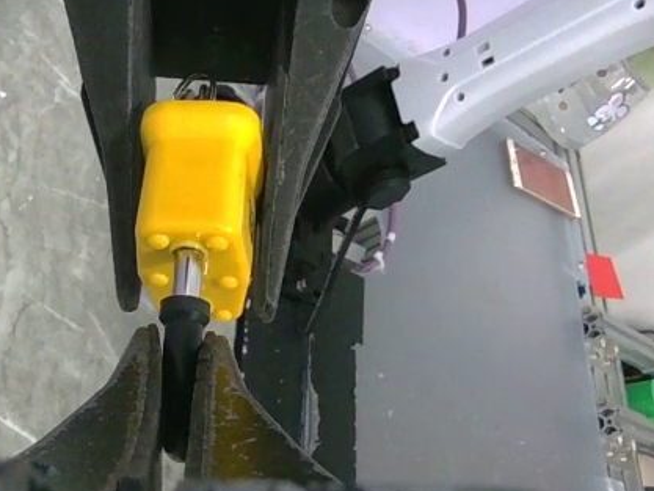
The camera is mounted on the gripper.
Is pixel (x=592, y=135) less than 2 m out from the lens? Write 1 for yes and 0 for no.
1

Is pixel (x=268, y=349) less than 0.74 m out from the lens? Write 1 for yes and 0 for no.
1

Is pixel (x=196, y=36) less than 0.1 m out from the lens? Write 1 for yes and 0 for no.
0

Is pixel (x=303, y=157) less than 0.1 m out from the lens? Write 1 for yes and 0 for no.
0

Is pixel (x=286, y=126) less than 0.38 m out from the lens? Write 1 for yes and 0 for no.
1

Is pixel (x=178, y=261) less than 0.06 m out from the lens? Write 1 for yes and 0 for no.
0

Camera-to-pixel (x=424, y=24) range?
0.82 m

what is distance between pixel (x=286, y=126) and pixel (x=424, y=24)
0.71 m

